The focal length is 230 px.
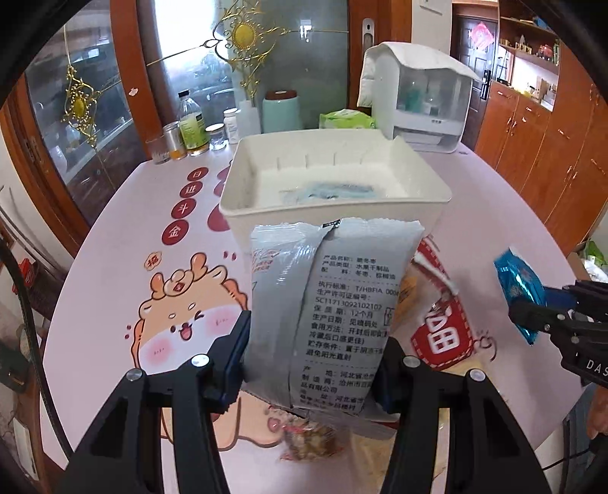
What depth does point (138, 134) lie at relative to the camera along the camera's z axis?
1.755ft

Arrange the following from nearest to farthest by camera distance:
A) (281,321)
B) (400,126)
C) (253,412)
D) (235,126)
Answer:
(281,321), (253,412), (400,126), (235,126)

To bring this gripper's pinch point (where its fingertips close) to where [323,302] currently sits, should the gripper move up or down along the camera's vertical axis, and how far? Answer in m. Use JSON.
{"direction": "up", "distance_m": 0.019}

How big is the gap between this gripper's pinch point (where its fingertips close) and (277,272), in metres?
0.053

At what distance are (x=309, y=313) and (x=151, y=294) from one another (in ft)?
1.020

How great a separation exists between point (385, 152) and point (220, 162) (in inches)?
15.52

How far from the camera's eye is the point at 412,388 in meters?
0.061

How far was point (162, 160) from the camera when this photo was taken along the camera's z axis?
0.574m

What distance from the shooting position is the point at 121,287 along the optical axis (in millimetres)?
299

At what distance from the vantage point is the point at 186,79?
471 mm

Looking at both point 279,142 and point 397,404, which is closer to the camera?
point 397,404

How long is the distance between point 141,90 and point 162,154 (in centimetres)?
23.8

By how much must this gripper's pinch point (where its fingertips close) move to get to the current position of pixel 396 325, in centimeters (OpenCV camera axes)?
(9.7, 3.5, 8.9)

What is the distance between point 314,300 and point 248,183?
0.383 metres

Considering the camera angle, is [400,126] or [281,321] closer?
[281,321]

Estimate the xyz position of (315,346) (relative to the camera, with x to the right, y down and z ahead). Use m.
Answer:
(0.005, 0.031, 0.078)

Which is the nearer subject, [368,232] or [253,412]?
[368,232]

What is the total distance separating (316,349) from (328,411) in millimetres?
27

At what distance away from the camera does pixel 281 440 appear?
17.9cm

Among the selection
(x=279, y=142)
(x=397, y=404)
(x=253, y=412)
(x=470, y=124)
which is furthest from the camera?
(x=470, y=124)

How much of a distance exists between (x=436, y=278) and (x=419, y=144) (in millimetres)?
456

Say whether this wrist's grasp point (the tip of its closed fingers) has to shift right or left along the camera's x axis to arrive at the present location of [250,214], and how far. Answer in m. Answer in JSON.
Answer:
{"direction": "left", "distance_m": 0.060}

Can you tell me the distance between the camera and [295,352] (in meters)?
0.079

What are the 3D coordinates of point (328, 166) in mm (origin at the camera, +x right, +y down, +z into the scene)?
(55, -195, 471)

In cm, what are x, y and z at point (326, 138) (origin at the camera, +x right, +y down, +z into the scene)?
(4.8, -24.0, 42.5)

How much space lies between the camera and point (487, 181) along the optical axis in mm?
462

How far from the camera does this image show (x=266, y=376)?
80 mm
